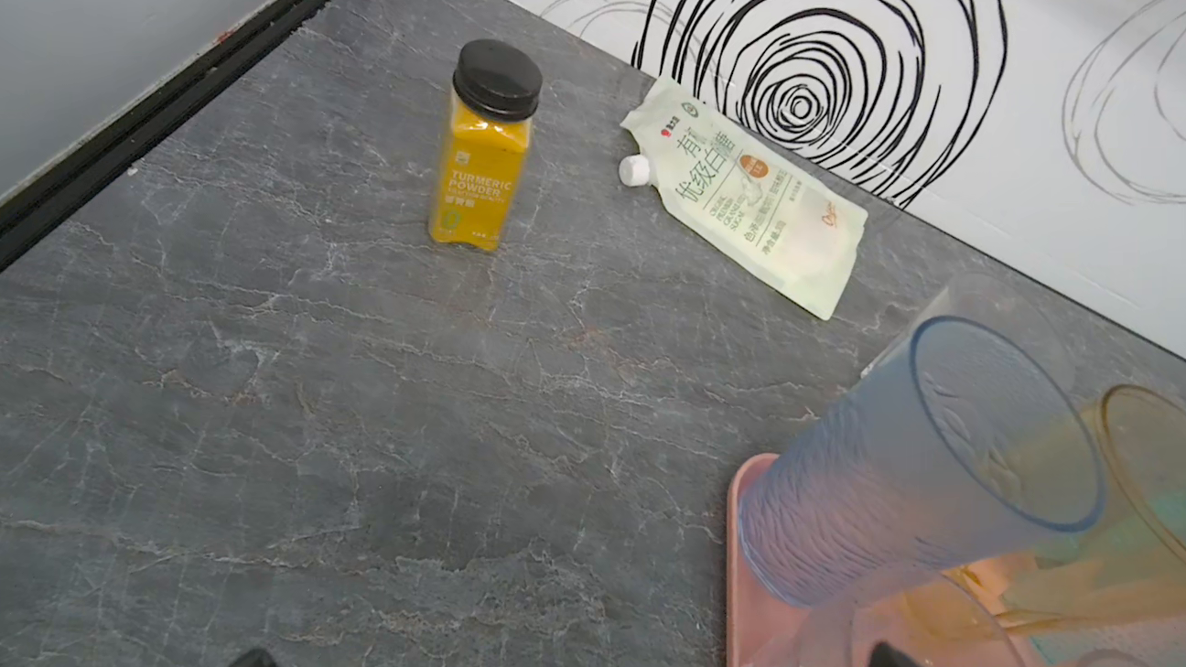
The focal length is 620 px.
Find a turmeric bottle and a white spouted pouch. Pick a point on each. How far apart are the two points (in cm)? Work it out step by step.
Turmeric bottle: pixel (499, 81), depth ≈ 29.5 cm
White spouted pouch: pixel (737, 188), depth ≈ 47.9 cm
Difference in the image plane ≈ 16.3 cm
Depth difference = 47.9 − 29.5 = 18.4 cm
Total distance = √(difference in the image plane² + depth difference²) = √(16.3² + 18.4²) = 24.6 cm
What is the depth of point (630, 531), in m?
0.310
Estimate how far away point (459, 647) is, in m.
0.257
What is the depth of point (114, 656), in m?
0.218
